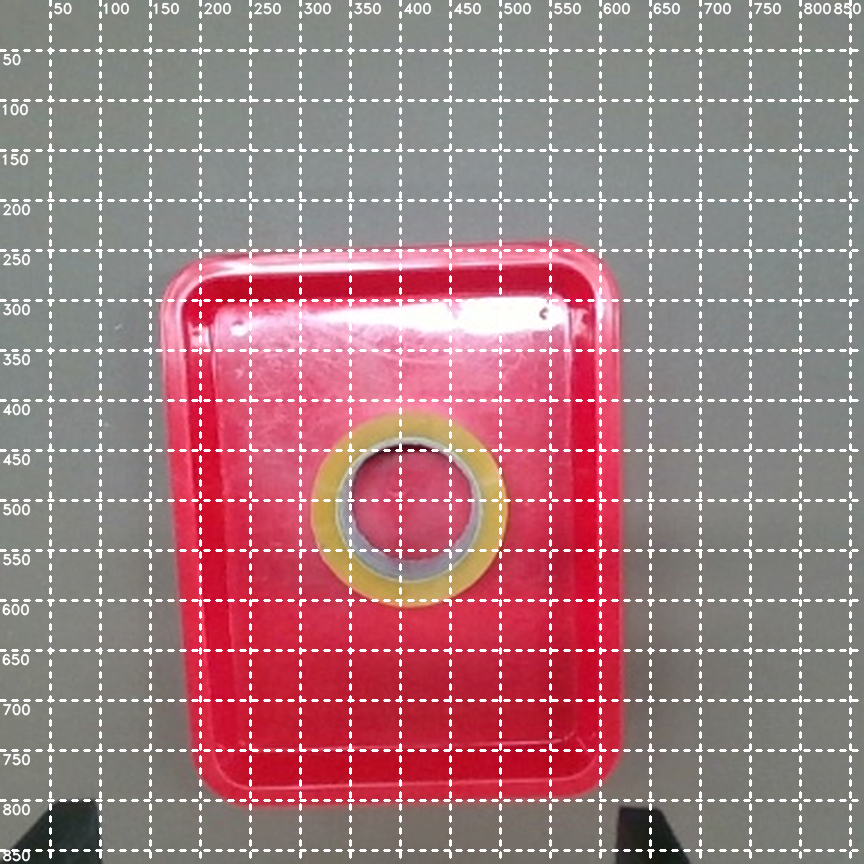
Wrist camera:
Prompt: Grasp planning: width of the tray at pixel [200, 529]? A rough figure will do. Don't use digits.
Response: twenty-seven centimetres

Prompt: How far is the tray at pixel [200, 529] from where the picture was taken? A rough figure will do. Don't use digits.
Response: fifty-three centimetres

